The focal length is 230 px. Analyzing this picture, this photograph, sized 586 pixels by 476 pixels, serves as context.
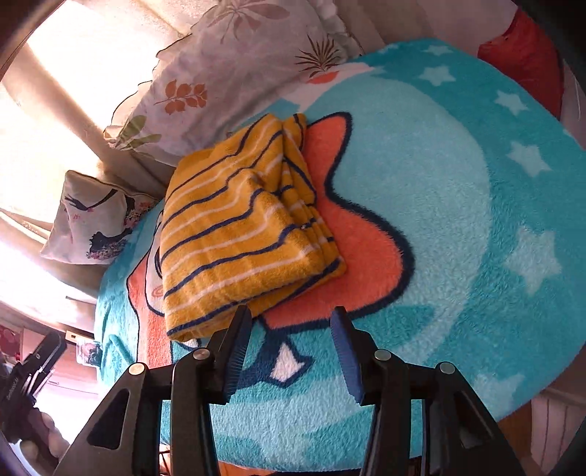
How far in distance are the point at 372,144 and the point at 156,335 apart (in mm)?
384

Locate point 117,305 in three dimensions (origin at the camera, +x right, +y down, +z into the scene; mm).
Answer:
(-429, 134, 431)

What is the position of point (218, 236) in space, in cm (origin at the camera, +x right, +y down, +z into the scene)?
(-6.6, -1.5, 20.3)

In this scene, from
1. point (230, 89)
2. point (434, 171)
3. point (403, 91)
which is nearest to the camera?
point (434, 171)

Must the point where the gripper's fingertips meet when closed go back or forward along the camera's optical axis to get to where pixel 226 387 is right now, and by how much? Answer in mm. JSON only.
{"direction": "back", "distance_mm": 60}

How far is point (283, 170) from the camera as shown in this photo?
0.201 metres

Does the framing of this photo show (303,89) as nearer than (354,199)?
No

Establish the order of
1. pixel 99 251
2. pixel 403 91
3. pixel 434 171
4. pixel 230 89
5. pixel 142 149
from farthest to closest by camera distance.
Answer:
pixel 99 251
pixel 142 149
pixel 230 89
pixel 403 91
pixel 434 171

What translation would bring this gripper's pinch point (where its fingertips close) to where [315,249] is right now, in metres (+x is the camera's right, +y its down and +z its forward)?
(0.016, -0.038, 0.024)

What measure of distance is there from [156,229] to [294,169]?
1.128 ft

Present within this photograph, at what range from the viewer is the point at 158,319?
29.6 cm

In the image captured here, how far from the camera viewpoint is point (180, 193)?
0.241m

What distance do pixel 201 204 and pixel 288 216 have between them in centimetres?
11.2

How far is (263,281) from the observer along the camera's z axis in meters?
0.162

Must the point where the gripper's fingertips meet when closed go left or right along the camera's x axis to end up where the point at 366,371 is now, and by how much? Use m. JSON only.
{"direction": "right", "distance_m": 0.027}

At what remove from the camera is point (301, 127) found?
0.821 feet

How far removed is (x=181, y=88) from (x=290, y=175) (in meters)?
0.264

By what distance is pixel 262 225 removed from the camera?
180 millimetres

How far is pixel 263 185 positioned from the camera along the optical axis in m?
0.184

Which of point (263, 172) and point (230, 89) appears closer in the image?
point (263, 172)

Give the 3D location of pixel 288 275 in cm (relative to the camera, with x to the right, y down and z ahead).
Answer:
(-0.1, 1.6, 15.7)

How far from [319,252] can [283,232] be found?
3.0cm

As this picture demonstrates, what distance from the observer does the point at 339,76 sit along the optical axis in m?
0.270

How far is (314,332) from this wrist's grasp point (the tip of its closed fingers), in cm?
5.2

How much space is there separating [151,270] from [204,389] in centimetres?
37.5

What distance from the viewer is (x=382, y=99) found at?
0.210m
